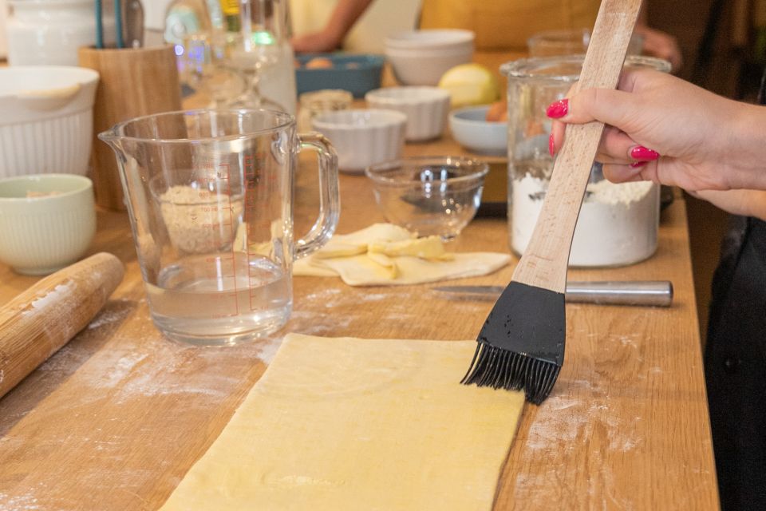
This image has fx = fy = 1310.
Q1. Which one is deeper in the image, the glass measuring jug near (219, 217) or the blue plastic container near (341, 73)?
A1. the blue plastic container

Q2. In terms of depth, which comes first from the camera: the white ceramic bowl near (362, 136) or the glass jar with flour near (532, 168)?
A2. the glass jar with flour

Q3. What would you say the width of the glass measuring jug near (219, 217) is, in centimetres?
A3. 16.3 cm

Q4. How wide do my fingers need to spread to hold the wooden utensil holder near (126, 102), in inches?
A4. 3.9 in

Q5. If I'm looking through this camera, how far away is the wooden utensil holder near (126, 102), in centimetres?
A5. 117.7 cm

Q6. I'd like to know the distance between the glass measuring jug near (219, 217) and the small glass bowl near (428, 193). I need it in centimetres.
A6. 26.1 cm

